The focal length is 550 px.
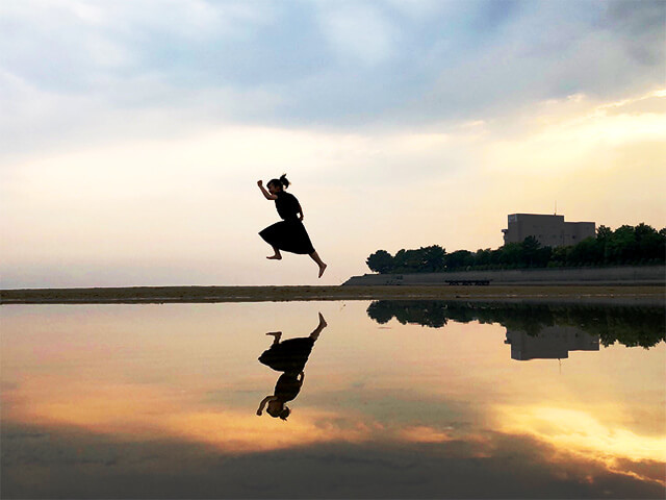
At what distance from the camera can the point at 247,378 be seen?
8148mm

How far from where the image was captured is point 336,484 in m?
3.99

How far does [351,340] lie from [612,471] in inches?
357

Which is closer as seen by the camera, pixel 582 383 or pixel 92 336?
pixel 582 383

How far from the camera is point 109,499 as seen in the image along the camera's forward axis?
3.72 meters

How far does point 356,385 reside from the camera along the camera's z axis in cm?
761

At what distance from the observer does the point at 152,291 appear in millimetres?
46688

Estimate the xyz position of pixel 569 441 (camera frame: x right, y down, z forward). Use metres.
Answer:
(2.18, 1.76, 5.04)

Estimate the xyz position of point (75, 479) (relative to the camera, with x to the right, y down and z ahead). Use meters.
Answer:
(-1.93, 1.72, 4.09)

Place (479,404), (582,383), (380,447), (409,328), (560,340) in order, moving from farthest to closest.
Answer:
(409,328)
(560,340)
(582,383)
(479,404)
(380,447)

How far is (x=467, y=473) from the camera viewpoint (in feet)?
13.8

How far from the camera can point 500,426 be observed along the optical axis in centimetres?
551

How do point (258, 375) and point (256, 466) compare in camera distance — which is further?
point (258, 375)

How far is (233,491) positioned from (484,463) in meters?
2.01

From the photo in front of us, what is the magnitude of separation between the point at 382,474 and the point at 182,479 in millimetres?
1502

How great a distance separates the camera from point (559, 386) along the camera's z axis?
744 centimetres

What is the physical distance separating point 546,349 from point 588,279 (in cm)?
6952

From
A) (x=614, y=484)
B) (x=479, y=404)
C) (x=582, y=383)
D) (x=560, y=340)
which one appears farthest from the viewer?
(x=560, y=340)

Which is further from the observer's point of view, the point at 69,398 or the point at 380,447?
the point at 69,398

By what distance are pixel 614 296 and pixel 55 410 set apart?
42.3 m

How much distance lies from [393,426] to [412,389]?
1922mm

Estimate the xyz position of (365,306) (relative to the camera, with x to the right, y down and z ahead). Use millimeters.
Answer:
(1730, 2993, 28859)

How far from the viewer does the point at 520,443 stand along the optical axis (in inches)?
195
